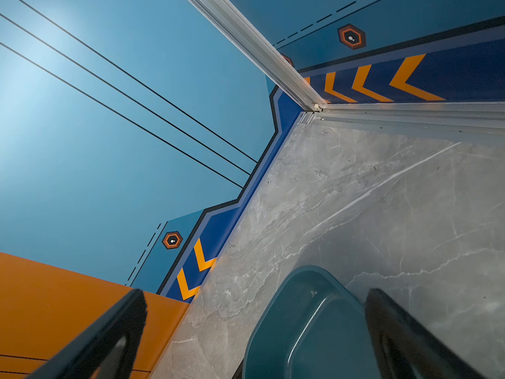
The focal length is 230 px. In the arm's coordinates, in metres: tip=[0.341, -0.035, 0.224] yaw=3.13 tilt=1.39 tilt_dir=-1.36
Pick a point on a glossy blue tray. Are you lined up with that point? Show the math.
Glossy blue tray: pixel (309, 340)
Going straight down, the gripper lands at: (449, 363)
Gap right in the image ≈ -0.136 m
Gap up in the image ≈ 0.036 m
Image right, in the arm's axes = (cos(yaw), sin(yaw)) = (cos(3.13), sin(3.13)) = (-1.000, 0.012)
Image up, in the arm's axes = (-sin(yaw), cos(yaw)) = (-0.012, -1.000)
Move = gap right × image right + gap up × image up = -0.136 × (-1.000, 0.012) + 0.036 × (-0.012, -1.000) = (0.136, -0.038) m
New position = tip + move = (0.341, -0.035) + (0.136, -0.038) = (0.477, -0.073) m
Length of the move = √(0.136² + (-0.038)²) = 0.141 m
Lined up (within 0.02 m)? 0.141 ≥ 0.02, so no
